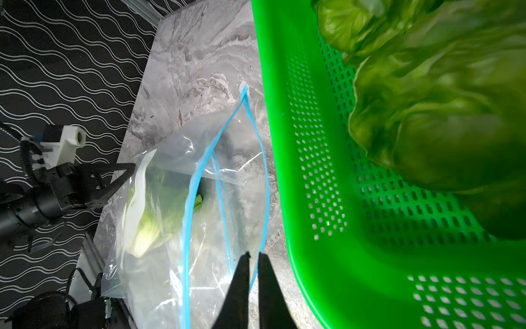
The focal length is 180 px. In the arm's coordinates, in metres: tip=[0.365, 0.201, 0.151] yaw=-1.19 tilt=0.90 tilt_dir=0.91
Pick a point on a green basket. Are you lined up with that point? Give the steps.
Green basket: at (397, 261)
Spot straight below the gripper: (291, 253)
Error right in the image ≈ 0.065 m
Error up in the image ≈ -0.010 m
Image right, in the arm's axes = (cos(yaw), sin(yaw)) = (cos(-1.19), sin(-1.19)) = (0.372, -0.928)
Image up, in the arm's axes = (-sin(yaw), cos(yaw)) = (0.928, 0.372)
Move = error right × image right + error up × image up = 0.065 × (0.372, -0.928) + (-0.010) × (0.928, 0.372) = (0.015, -0.064) m
Target = tip + move = (0.365, 0.201) + (0.015, -0.064) = (0.380, 0.137) m
Distance to move = √(0.015² + (-0.064)²) = 0.066 m
Lined up (within 0.02 m)? 0.066 ≥ 0.02, so no
